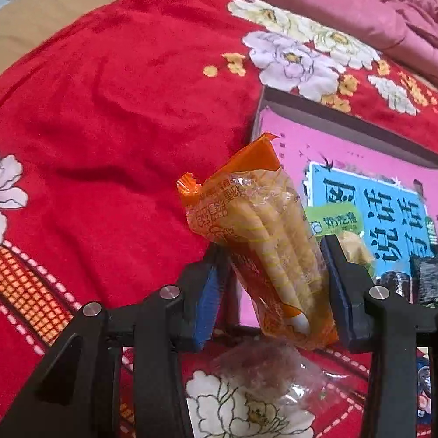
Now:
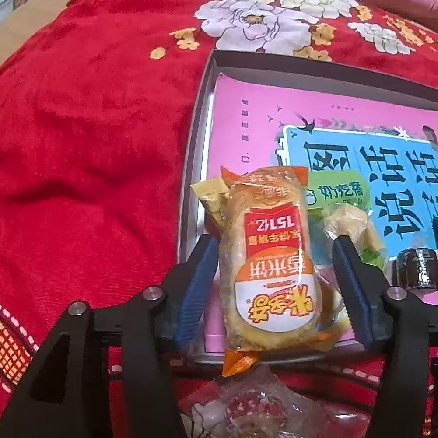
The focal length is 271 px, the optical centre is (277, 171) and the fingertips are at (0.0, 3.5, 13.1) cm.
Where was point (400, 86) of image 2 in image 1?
[402, 143]
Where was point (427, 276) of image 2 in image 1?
[402, 293]
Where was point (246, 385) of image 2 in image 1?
[271, 346]
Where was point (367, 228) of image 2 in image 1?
[360, 246]
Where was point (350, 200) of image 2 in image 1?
[347, 227]
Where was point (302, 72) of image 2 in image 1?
[329, 119]
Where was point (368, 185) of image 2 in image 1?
[366, 220]
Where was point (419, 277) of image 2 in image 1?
[396, 291]
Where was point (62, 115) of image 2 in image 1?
[126, 109]
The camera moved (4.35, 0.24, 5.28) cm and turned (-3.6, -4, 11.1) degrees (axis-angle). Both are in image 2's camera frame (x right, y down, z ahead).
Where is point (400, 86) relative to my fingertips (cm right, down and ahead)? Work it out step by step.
Match in image 1: (402, 143)
Lens distortion: too large to triangulate
Depth: about 26.3 cm
Right of the camera: about 13.3 cm
Down from the camera: about -9.3 cm
From the fingertips = (right, down, depth) - fingertips = (13.3, -9.3, 26.3) - (0.0, 3.5, 13.1) = (13.3, -12.8, 13.2) cm
Between the fingers? no
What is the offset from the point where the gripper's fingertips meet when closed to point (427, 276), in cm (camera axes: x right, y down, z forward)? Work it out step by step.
Match in image 1: (402, 293)
Lens distortion: significant, but it mostly cancels in the depth
Corrected for the turn = (402, 293) rotated by (3.6, 4, -11.1) degrees = (443, 249)
Shift in y = 249 - 276 = -27 px
Pixels from centre = 249 - 171 = 78 px
Depth = (focal length * move down - pixels from centre * move ahead) / shift = (271 * 0.24 - 78 * 5.28) / (-27) = (65.04 - 411.84) / (-27) = -346.8 / (-27) = 12.8 cm
Right of the camera: about 8.5 cm
Down from the camera: about 6.0 cm
From the fingertips = (right, down, depth) - fingertips = (8.5, 6.0, 12.8) - (0.0, 3.5, 13.1) = (8.5, 2.5, -0.3) cm
Between the fingers? no
